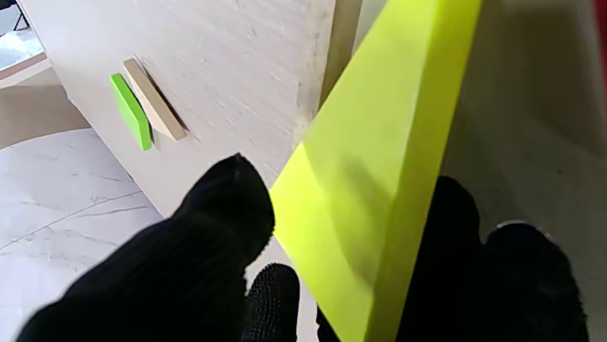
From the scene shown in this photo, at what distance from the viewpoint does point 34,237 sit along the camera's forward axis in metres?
0.61

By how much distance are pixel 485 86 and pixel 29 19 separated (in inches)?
27.01

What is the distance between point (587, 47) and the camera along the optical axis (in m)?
0.07

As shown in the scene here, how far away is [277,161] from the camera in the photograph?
19.7 cm

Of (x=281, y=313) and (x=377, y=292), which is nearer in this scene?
(x=377, y=292)

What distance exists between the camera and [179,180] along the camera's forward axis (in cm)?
37.5

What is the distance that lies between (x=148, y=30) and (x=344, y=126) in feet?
0.63

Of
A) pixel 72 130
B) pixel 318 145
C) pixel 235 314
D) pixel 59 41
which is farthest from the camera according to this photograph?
pixel 72 130

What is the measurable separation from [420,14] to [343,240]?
5.1cm

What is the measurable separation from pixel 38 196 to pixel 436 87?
0.72m

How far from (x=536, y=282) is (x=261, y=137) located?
5.66 inches

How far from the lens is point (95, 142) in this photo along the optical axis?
76.0 centimetres

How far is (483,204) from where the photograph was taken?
0.10 m

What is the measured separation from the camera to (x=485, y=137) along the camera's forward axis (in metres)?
0.10

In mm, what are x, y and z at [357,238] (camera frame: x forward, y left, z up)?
(96, -12, -15)

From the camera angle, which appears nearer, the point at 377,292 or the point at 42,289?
the point at 377,292

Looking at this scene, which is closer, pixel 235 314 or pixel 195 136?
pixel 235 314

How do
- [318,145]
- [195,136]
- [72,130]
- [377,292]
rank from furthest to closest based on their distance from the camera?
[72,130] → [195,136] → [318,145] → [377,292]

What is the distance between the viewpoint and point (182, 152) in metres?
0.33

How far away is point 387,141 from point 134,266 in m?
0.05

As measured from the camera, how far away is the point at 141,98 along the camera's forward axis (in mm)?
300

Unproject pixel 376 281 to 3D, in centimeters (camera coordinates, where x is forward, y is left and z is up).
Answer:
(8.8, -1.5, -2.3)

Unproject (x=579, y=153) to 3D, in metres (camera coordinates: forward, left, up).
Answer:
(0.080, -0.051, 0.003)
